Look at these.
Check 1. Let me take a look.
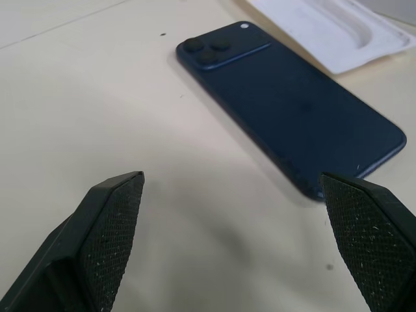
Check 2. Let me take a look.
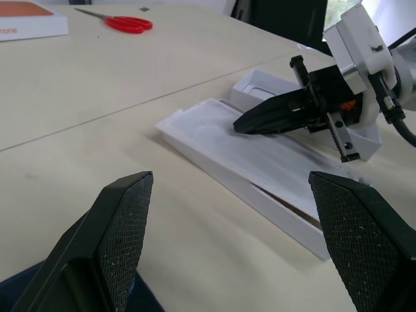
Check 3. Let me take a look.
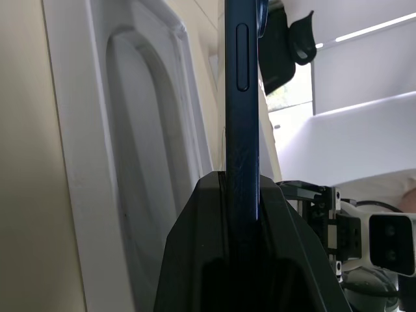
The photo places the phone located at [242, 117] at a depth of 0.07 meters.
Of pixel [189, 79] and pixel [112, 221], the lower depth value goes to pixel [112, 221].
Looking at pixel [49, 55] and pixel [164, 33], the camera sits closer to pixel [49, 55].
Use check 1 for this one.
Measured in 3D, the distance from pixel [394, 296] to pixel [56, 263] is 0.08 meters.
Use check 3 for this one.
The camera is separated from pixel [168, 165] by 0.17 meters.
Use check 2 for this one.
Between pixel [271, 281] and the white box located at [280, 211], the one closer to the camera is pixel [271, 281].
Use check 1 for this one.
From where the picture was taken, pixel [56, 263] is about 0.05 meters away.
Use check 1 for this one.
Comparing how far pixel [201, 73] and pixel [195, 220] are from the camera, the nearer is pixel [195, 220].
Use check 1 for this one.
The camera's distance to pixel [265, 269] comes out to 0.11 meters.
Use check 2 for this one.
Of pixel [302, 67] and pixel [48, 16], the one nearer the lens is pixel [302, 67].
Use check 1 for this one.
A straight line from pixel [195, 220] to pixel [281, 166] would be 0.05 meters long.
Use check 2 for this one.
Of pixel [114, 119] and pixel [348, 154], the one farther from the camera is pixel [114, 119].
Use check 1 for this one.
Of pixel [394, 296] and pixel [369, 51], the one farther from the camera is pixel [369, 51].
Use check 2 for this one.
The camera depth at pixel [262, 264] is 0.17 meters.
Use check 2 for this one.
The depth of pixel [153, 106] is 0.30 meters.
